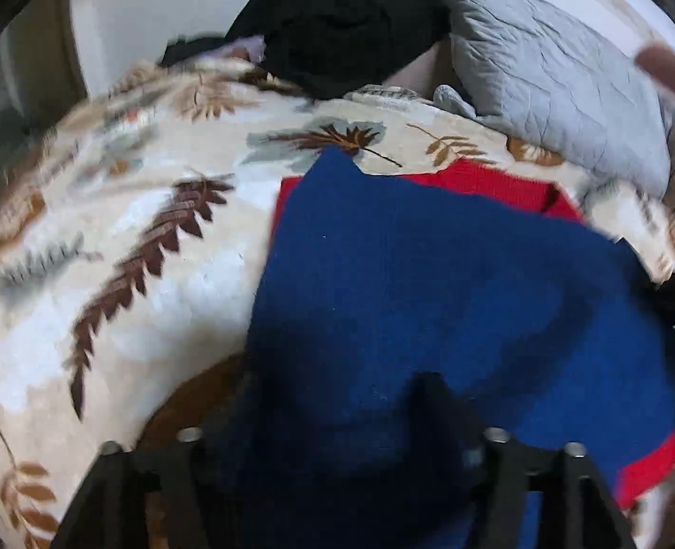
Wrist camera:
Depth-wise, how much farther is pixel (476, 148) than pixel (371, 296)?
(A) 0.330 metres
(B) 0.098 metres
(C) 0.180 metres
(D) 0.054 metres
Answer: C
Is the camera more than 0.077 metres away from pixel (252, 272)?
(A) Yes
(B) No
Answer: A
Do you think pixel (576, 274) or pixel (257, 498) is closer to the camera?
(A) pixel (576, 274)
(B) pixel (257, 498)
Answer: B
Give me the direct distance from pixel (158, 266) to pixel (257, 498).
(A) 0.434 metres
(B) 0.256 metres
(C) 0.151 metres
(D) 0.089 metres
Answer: C
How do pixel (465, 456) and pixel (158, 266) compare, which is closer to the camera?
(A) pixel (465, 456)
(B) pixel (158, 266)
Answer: A
